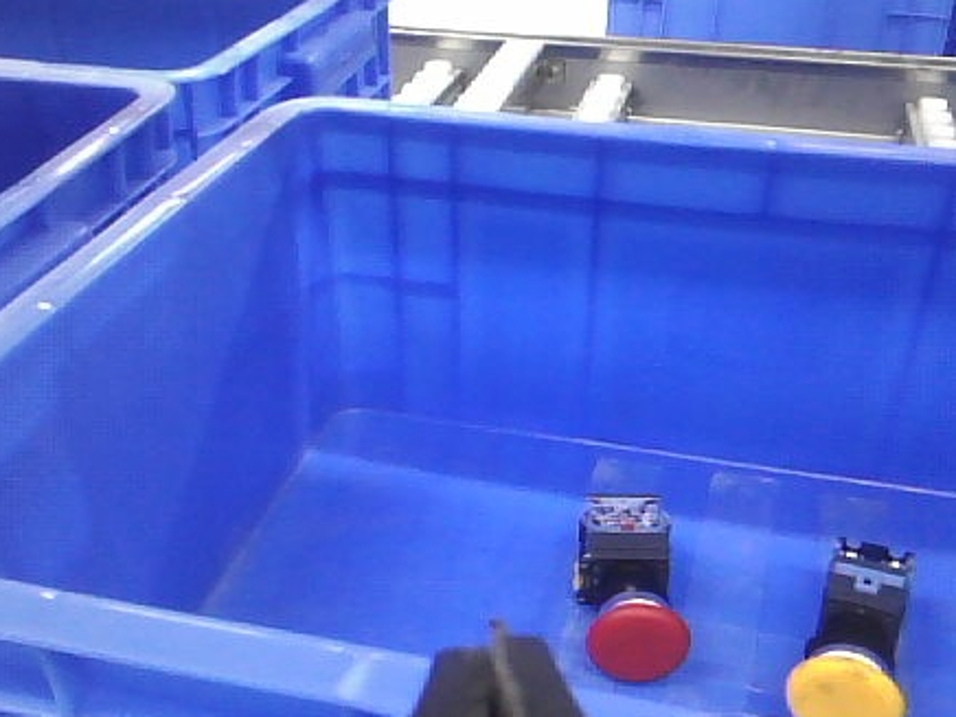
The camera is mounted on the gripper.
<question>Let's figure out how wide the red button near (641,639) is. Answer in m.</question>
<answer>The true width of the red button near (641,639) is 0.036 m.</answer>
